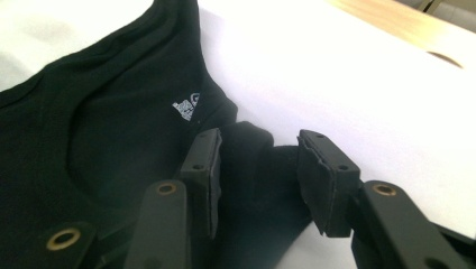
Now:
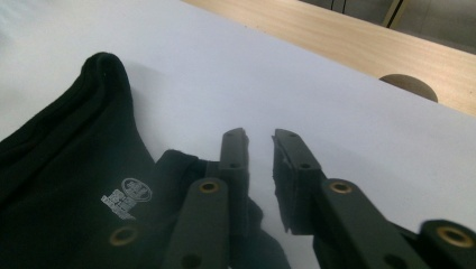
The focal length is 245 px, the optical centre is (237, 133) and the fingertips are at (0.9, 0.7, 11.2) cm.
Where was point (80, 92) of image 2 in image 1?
[151, 20]
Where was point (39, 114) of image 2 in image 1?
[116, 32]
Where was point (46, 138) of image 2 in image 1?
[120, 53]
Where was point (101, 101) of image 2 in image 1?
[170, 30]
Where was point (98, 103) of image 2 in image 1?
[167, 32]
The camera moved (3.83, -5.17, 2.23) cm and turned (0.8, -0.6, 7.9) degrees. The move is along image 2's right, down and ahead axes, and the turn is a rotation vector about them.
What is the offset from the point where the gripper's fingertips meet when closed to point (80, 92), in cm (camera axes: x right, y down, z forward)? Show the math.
Match in image 1: (151, 20)
Lens distortion: small
Without the rotation = (151, 20) rotated by (-0.8, 0.6, -7.9) degrees = (140, 37)
Parallax in x = 140 - 80 = 60 px
Pixels from centre = 140 - 237 = -97 px
Depth = (focal length · move right - pixels from centre · move ahead) / parallax = (245 · 3.83 - (-97) · 2.23) / 60 = (938.35 - (-216.31)) / 60 = 1154.66 / 60 = 19.2 cm
Right of the camera ≈ -12.5 cm
Down from the camera ≈ -3.3 cm
Offset = (right, down, depth) - fingertips = (-12.5, -3.3, 19.2) - (0.9, 0.7, 11.2) = (-13.4, -4.0, 8.0) cm
Between the fingers? no
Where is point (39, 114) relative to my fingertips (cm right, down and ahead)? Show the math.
Match in image 1: (116, 32)
Lens distortion: small
Without the rotation = (116, 32) rotated by (-0.8, 0.6, -7.9) degrees = (107, 54)
Parallax in x = 107 - 39 = 68 px
Pixels from centre = 107 - 237 = -130 px
Depth = (focal length · move right - pixels from centre · move ahead) / parallax = (245 · 3.83 - (-130) · 2.23) / 68 = (938.35 - (-289.9)) / 68 = 1228.25 / 68 = 18.1 cm
Right of the camera ≈ -14.8 cm
Down from the camera ≈ -1.4 cm
Offset = (right, down, depth) - fingertips = (-14.8, -1.4, 18.1) - (0.9, 0.7, 11.2) = (-15.7, -2.1, 6.9) cm
Between the fingers? no
